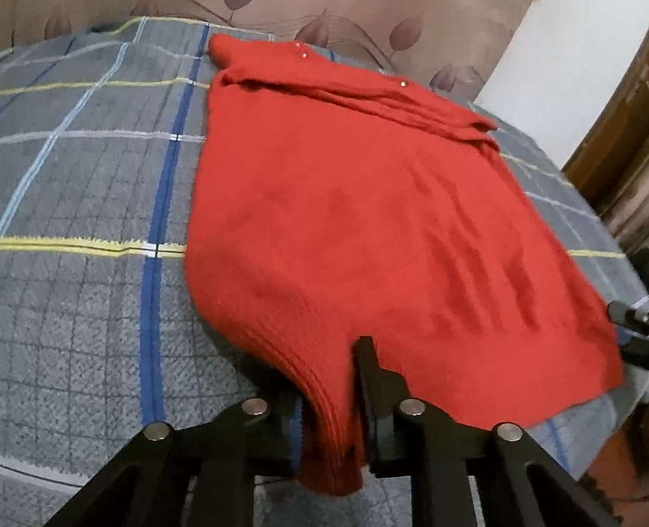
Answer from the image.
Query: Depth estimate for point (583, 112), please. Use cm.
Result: approx. 65.6 centimeters
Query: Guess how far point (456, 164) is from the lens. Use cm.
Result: approx. 32.8 centimeters
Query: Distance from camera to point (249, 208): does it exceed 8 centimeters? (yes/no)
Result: yes
